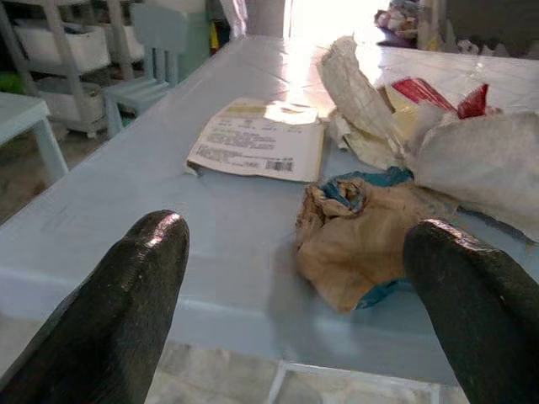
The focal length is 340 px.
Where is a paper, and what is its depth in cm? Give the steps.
Location: (272, 139)
Endpoints: (202, 131), (322, 144)
Span in the image = sqrt((322 - 202)^2 + (144 - 131)^2) = 121 px
Physical span ≈ 10.5 cm
Depth = focal length * physical span / span in the image = 340 * 10.5 / 121 = 29.5 cm
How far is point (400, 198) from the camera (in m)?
0.214
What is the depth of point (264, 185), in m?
0.267
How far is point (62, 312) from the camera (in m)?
0.062
